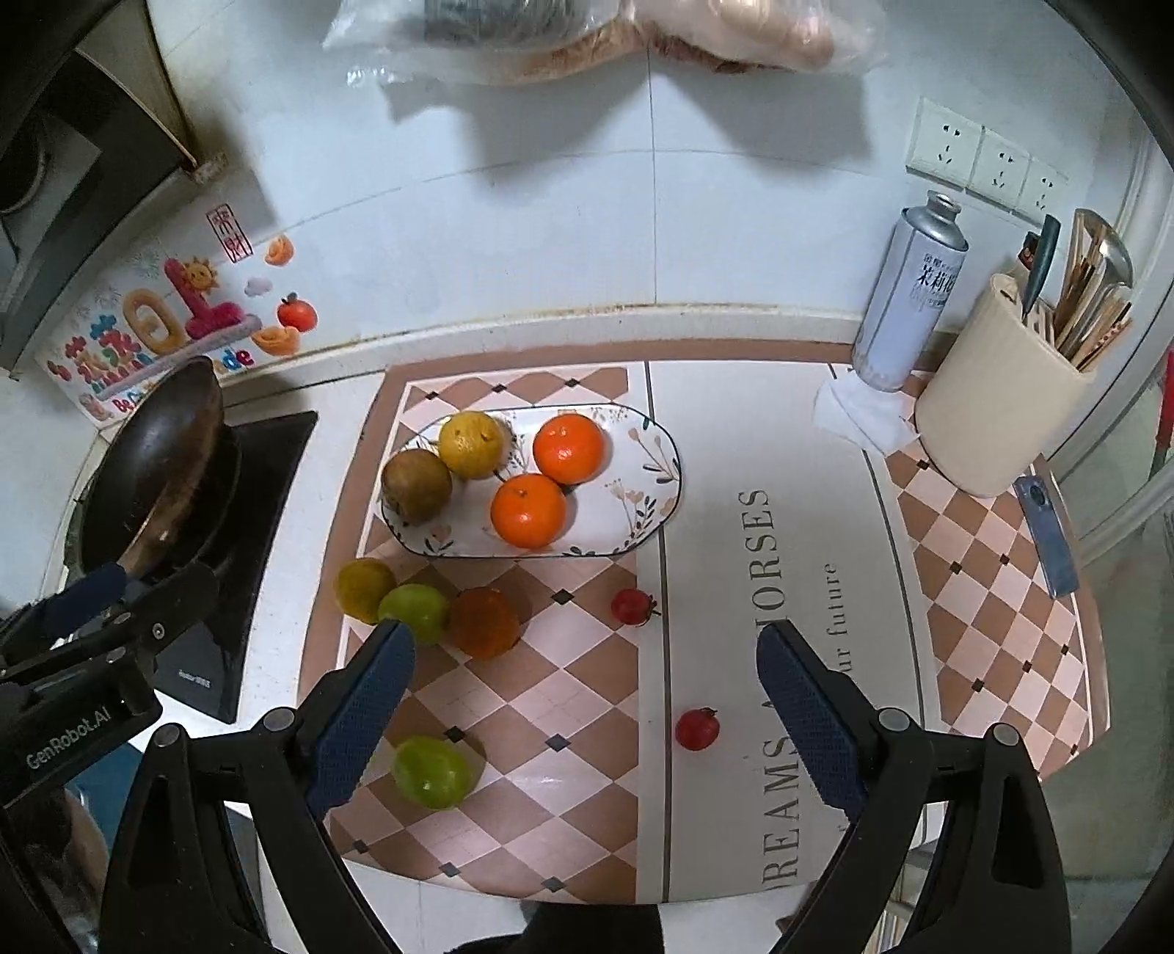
<question>Planning a pinch grasp on the dark orange at column 527, row 511: how wide is it, in meters?</question>
<answer>About 0.061 meters</answer>
<question>What depth does the camera see the small red fruit at column 698, row 726 at, in meters?</question>
<answer>About 0.289 meters</answer>
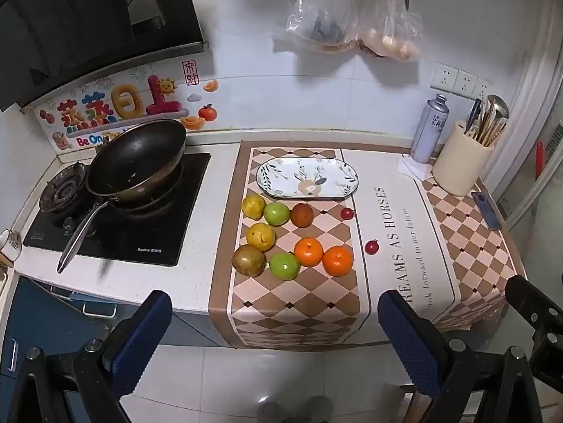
<question>Planning a pinch grasp on the orange at column 309, row 251: how wide is it, in meters?</question>
<answer>About 0.057 meters</answer>
<question>What depth does the camera see the orange at column 309, row 251 at, in meters?</question>
<answer>About 0.515 meters</answer>
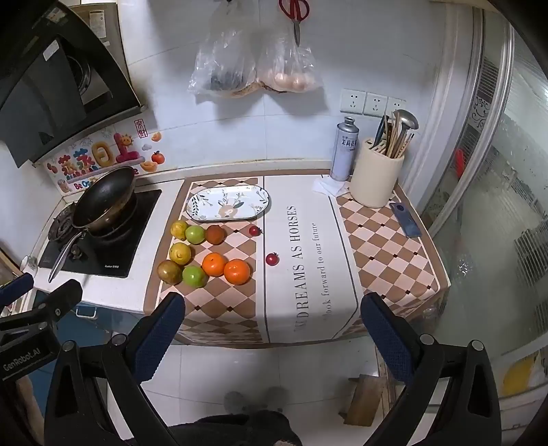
<question>What depth does the camera see the black hob at, in meters?</question>
<answer>About 0.579 meters</answer>
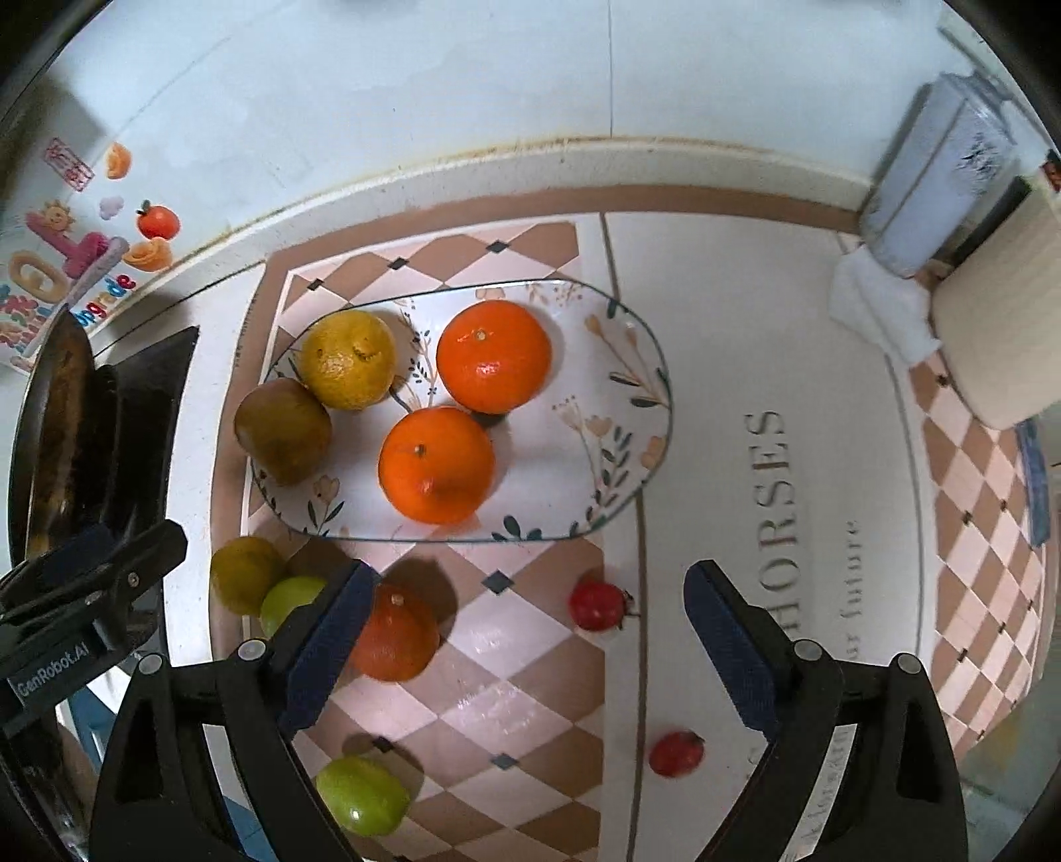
<question>What depth does the camera see the orange at column 495, row 354 at, in meters?</question>
<answer>About 0.207 meters</answer>
